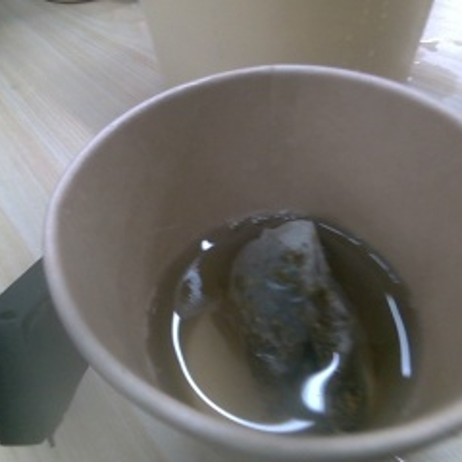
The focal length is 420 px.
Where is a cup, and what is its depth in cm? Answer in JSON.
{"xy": [214, 35], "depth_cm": 16.9}
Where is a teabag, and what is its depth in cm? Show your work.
Position in the image: (303, 333)
Edges: (247, 350), (353, 314)
Apparent size = sqrt((353 - 247)**2 + (350 - 314)**2) = 112 px
True size ~ 2.1 cm
Distance = focal length * true size / apparent size = 420 * 2.1 / 112 = 7.9 cm
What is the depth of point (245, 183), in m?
0.10
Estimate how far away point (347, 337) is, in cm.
7.8
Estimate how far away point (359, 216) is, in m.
0.09
